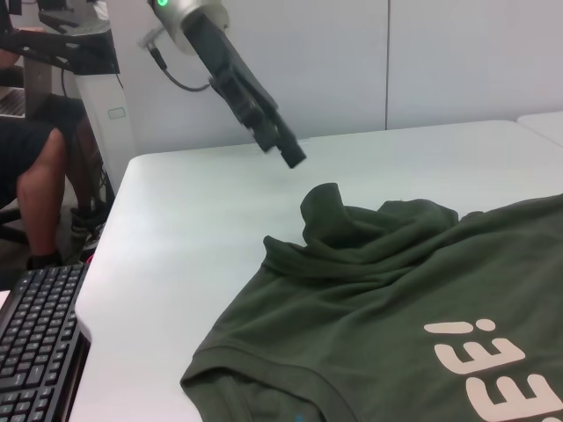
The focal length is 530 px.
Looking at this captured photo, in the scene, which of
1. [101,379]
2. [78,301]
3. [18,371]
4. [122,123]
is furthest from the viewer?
[122,123]

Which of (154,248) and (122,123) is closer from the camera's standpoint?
(154,248)

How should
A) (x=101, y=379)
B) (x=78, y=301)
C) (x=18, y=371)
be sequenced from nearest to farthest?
(x=101, y=379)
(x=78, y=301)
(x=18, y=371)

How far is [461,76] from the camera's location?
2.671 feet

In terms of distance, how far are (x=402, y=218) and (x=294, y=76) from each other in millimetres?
360

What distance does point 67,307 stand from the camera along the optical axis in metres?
0.780

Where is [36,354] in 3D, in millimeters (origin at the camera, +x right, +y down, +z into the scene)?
(-321, 183, 691)

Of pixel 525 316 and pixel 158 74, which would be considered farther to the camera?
pixel 158 74

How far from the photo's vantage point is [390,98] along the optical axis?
2.691ft

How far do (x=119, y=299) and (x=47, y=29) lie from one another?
138.2cm

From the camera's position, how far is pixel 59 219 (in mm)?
1762

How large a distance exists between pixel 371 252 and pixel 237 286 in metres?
0.123

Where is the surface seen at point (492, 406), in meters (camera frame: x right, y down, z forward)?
(0.127, 0.120, 0.334)

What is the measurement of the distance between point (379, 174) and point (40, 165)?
1247 millimetres

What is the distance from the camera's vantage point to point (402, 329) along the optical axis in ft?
1.310

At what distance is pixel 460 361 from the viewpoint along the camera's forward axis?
1.211 feet

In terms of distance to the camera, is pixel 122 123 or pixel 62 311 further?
pixel 122 123

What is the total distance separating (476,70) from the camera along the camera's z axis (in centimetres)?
81.2

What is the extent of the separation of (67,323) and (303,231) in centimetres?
42.3

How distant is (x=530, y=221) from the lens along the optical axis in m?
0.529

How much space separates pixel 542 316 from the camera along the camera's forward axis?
1.327ft

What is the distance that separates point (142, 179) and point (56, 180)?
1056 mm

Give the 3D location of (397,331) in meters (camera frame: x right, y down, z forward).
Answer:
(0.082, 0.088, 0.398)
